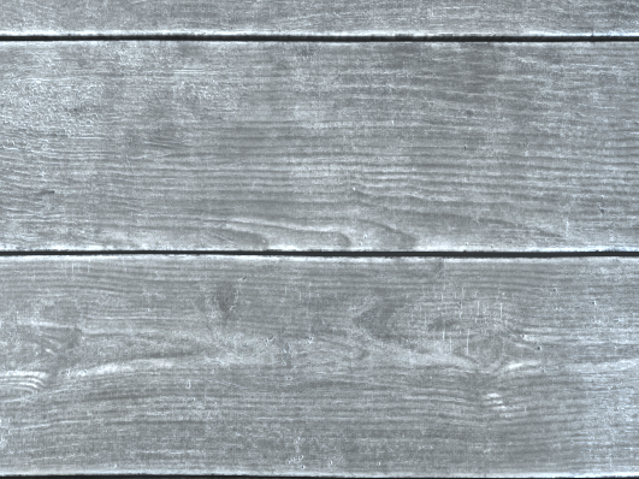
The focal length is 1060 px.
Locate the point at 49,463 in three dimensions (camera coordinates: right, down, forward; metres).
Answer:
(-0.21, 0.17, 0.83)

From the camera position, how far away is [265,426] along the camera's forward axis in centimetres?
83

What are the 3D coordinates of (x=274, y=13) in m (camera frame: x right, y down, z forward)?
(-0.04, -0.18, 0.85)

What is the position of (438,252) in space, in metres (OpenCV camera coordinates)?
(0.10, 0.01, 0.86)

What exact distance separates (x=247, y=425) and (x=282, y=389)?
39 mm

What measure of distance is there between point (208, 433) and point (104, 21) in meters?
0.34

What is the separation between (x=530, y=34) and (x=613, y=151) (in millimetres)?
115

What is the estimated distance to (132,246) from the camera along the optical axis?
836 millimetres

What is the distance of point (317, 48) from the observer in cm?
85

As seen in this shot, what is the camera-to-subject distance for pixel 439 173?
85cm

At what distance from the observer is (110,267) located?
83cm

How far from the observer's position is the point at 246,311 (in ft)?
2.74

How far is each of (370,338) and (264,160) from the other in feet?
0.54

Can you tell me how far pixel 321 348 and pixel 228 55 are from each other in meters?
0.24

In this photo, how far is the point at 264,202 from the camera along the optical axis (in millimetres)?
840

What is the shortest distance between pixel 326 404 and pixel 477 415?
0.12 m

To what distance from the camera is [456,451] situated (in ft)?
2.74

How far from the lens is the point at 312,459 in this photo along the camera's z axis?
2.73ft
